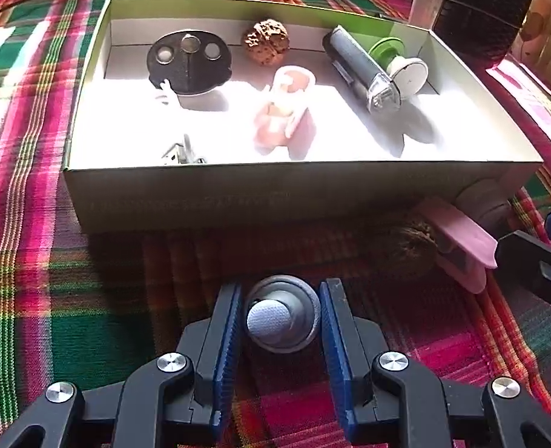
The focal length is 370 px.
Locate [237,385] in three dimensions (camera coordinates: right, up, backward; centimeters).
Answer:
(-1.3, -5.4, -11.6)

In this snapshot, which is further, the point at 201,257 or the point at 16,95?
the point at 16,95

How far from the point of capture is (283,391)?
118 mm

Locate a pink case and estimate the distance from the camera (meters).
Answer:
(287, 114), 0.181 meters

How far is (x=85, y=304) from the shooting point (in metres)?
0.118

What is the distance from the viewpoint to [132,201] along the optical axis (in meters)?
0.121

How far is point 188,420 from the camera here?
0.226 feet

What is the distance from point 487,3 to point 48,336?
0.387 meters

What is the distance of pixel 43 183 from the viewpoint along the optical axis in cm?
13.9

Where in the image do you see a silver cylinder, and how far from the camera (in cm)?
(362, 75), 20.5 cm

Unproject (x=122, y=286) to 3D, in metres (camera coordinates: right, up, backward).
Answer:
(-0.055, -0.023, -0.126)

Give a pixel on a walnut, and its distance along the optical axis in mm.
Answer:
(266, 42), 202 mm

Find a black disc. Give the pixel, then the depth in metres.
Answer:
[188,63], 0.184 metres

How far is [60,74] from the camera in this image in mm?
183

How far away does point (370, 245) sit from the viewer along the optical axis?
0.153m

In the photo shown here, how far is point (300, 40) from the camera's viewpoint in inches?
9.33

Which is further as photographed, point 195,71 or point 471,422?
point 195,71

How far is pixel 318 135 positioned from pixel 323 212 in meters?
0.056

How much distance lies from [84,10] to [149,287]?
24.5 cm

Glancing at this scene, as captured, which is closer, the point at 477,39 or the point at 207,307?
the point at 207,307

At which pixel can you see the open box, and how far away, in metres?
[299,190], 0.139 metres

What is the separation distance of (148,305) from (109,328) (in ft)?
0.054
